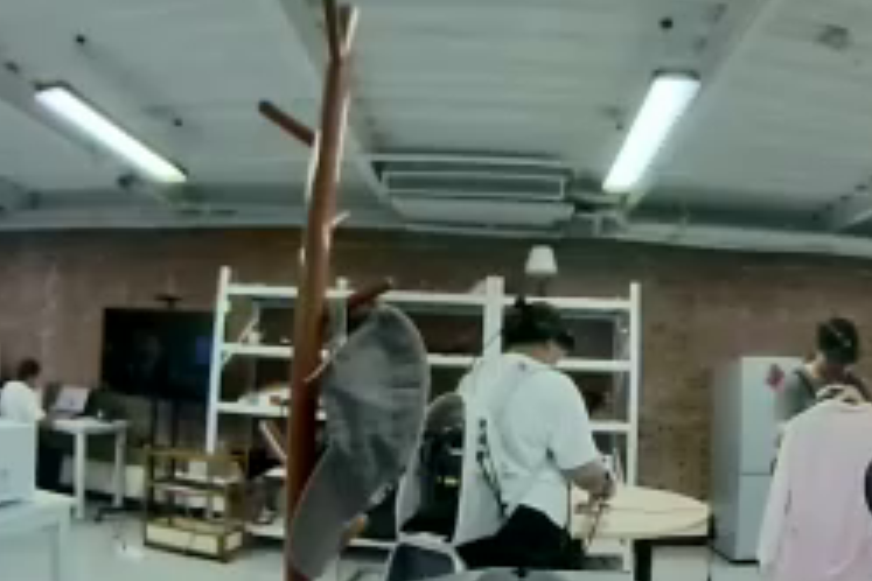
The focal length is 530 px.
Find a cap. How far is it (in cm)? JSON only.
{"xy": [369, 425], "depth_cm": 47.4}
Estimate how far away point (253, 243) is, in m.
3.990
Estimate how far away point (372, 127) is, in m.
3.168
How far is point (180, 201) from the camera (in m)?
3.849
